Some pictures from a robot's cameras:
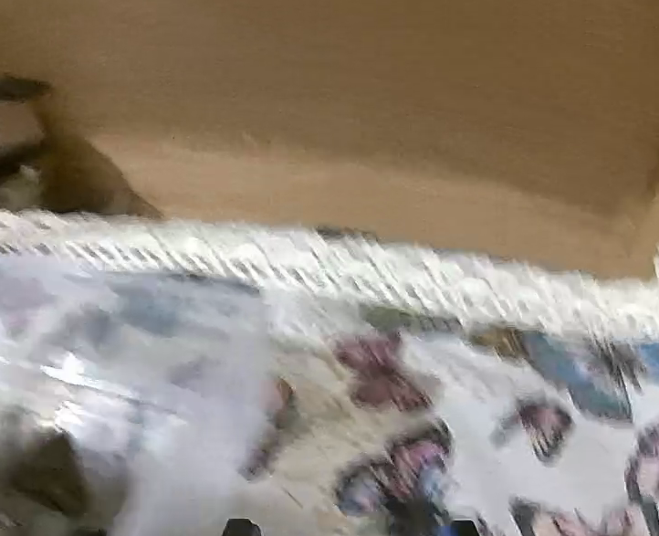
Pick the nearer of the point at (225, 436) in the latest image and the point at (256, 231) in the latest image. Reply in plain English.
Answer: Closer: the point at (225, 436) in the latest image
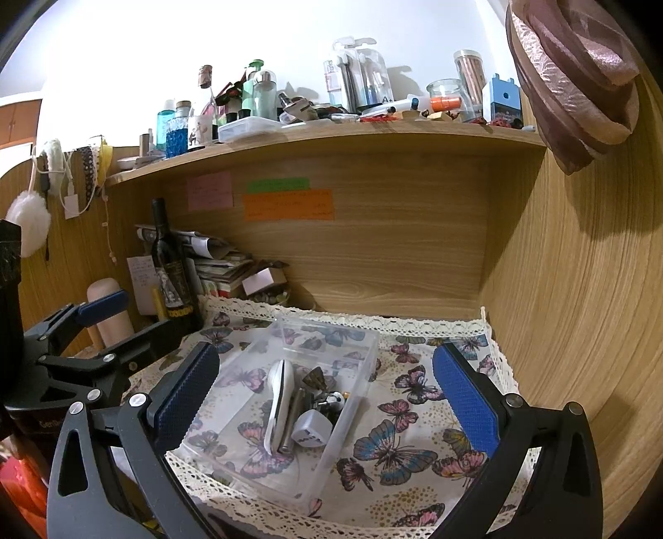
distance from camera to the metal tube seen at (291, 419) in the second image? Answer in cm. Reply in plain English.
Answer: Its depth is about 27.0 cm.
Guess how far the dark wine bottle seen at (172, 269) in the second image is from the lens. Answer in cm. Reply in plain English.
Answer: Depth: 43.5 cm.
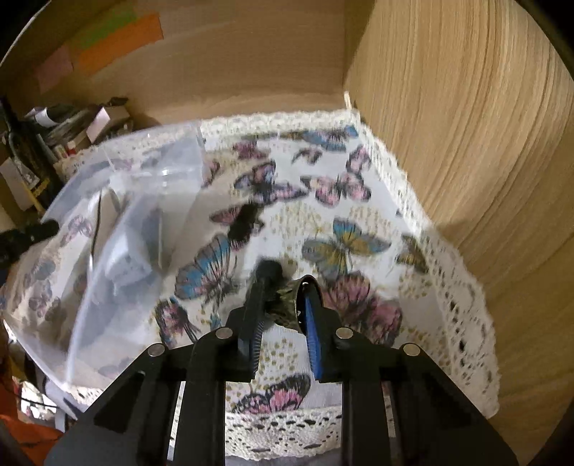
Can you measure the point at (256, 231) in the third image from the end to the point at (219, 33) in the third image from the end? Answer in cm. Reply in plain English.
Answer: Roughly 13.6 cm.
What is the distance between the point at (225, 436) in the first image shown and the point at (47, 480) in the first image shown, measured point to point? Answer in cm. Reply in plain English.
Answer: Close to 8.1 cm.
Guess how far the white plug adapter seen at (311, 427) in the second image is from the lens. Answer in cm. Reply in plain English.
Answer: It's roughly 23.5 cm from the lens.
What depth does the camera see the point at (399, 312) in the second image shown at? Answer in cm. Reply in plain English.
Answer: The point at (399, 312) in the second image shown sits about 54.2 cm away.
